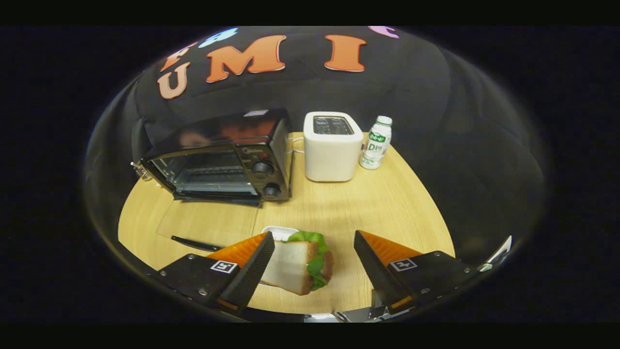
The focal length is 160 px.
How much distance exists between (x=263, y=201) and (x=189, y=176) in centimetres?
27.6

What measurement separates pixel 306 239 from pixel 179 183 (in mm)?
408

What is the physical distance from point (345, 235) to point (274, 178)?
0.605 feet

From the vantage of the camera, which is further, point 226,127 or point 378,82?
point 378,82

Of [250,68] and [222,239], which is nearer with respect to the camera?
[222,239]

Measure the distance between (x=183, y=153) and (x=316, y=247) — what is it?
0.283 m

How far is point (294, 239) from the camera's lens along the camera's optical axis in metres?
0.202

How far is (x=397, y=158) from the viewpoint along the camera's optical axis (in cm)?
47.6

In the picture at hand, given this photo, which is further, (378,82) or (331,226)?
(378,82)

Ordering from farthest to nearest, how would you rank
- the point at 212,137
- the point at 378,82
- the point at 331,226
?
the point at 378,82
the point at 331,226
the point at 212,137

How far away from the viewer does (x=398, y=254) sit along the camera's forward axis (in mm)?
88

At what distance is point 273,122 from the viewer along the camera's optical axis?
0.268 metres

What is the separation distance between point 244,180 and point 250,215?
0.344 ft

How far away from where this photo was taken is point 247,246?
10.9 cm

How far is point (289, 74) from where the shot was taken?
1.436 feet

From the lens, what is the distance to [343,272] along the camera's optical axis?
0.241 metres

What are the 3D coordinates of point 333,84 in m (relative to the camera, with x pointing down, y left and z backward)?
(-0.405, -0.070, -0.479)

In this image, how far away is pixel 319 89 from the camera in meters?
0.496

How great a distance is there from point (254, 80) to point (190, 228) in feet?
1.922

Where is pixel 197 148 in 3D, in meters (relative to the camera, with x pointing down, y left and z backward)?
(-0.061, 0.192, -0.206)

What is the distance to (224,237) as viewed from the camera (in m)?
0.282

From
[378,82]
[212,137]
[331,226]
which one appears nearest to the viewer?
[212,137]

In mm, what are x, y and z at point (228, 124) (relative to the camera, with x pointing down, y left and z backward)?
(-134, 175, -275)
